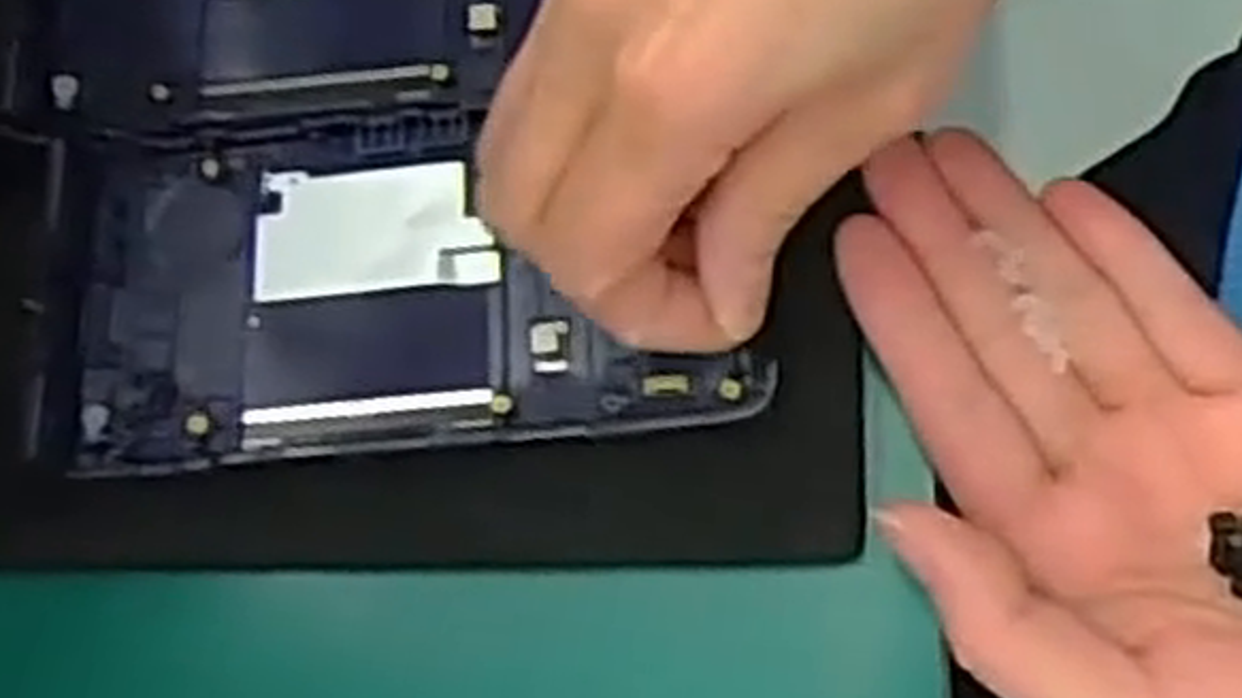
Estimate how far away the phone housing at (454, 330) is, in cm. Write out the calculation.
Opposite edges: (74, 423), (775, 365)
Actual size ≈ 15.9 cm
Size in pixels = √((775 - 74)² + (423 - 365)²) = 703 px
Focal length ≈ 1700 px
Distance from the camera = focal length · actual size / size in pixels = 1700 · 15.9 / 703 = 38.4 cm
